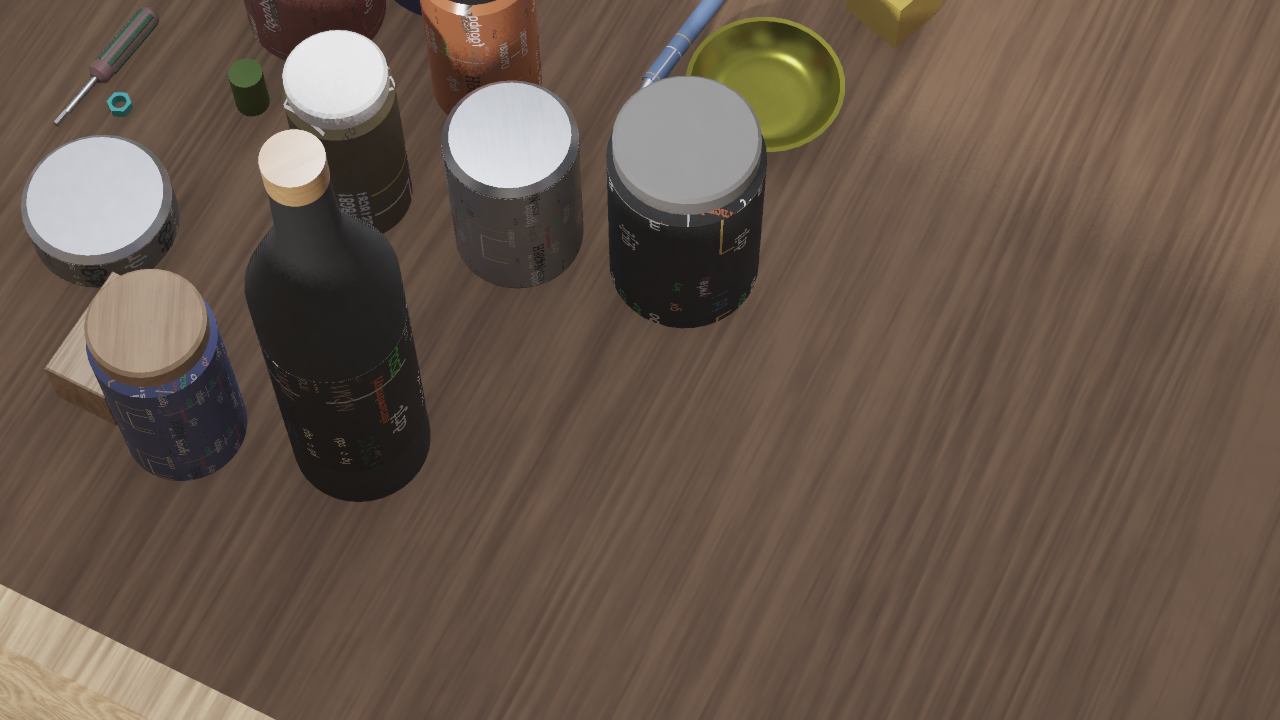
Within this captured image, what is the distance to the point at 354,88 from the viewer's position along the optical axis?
132.7 cm

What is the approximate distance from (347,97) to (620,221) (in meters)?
0.159

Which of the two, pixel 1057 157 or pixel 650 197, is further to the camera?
pixel 1057 157

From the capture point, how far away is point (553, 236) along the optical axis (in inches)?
54.37

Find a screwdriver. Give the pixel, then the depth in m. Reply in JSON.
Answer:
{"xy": [115, 54], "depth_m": 1.480}

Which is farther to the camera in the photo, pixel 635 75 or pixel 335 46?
pixel 635 75

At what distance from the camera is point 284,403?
128.3 cm

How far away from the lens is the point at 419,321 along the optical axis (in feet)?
4.646

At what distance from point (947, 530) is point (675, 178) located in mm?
247

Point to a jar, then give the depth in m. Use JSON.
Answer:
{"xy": [165, 374], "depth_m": 1.259}

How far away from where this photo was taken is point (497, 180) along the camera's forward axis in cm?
132.9

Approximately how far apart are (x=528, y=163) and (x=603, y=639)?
0.257 meters

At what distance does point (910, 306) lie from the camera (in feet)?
4.656

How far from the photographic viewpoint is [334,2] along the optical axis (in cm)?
143.5

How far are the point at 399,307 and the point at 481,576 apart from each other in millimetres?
191

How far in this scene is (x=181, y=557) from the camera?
135.3 centimetres

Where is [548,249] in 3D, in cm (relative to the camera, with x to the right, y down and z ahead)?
(-5.1, -6.1, 139.0)

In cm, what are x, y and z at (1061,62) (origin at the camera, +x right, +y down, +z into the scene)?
(25.1, -17.7, 149.1)

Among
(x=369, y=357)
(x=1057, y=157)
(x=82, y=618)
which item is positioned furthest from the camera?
(x=1057, y=157)
